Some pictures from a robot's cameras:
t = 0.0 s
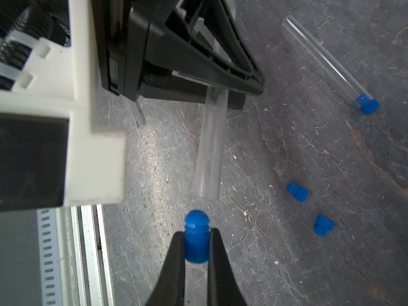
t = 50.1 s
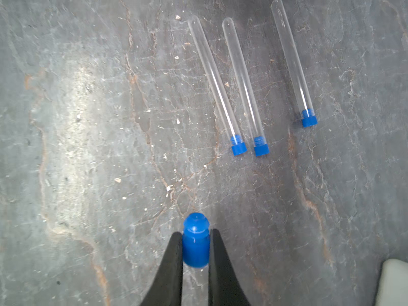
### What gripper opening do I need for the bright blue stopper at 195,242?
1.4 cm

